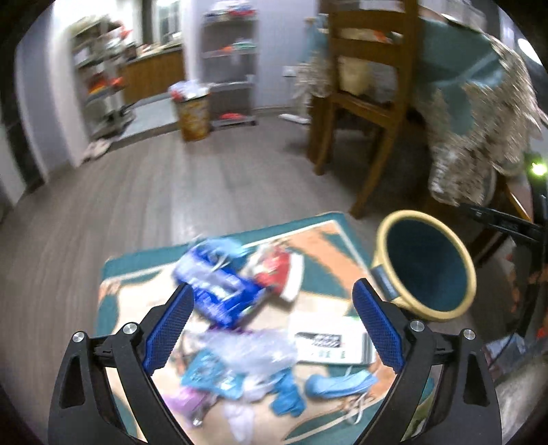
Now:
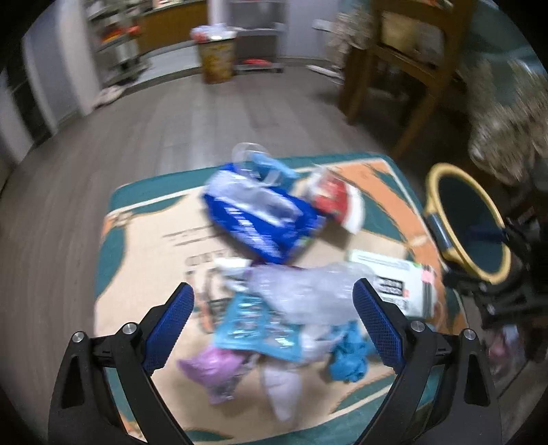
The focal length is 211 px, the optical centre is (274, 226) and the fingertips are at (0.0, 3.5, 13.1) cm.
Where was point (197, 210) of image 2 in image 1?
[171, 284]
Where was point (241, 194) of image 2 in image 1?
[199, 276]
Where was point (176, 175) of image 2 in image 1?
[154, 251]
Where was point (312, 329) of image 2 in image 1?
[253, 376]
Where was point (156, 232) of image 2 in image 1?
[140, 300]
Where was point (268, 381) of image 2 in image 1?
[228, 412]
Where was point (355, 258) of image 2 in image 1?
[296, 319]
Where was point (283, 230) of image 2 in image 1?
[231, 302]
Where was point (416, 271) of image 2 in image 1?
[356, 324]
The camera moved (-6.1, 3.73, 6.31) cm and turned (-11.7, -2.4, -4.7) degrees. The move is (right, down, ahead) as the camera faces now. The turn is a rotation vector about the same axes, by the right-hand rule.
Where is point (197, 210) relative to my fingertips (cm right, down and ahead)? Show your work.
Match in image 1: (171, 284)
Lens distortion: too large to triangulate
Depth by eye ≈ 27.0 cm
Right of the camera ≈ -10.4 cm
Down from the camera ≈ -2.1 cm
From the fingertips = (right, down, depth) - fingertips = (-10.4, -2.1, 27.0) - (0.0, 3.5, 13.1) = (-10.4, -5.6, 13.9) cm
Between the fingers? no
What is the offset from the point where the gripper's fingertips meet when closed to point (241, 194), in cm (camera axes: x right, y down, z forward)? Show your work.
Match in image 1: (199, 276)
Lens distortion: too large to triangulate
Depth by eye ≈ 22.8 cm
Right of the camera = (x - centre x) × depth / focal length = (241 - 274) × 22.8 / 211 = -3.6 cm
Down from the camera = (y - centre y) × depth / focal length = (194 - 226) × 22.8 / 211 = -3.5 cm
From the fingertips = (right, down, depth) - fingertips = (-3.6, -3.5, 22.8) - (0.0, 3.5, 13.1) = (-3.6, -7.0, 9.7) cm
Between the fingers? no
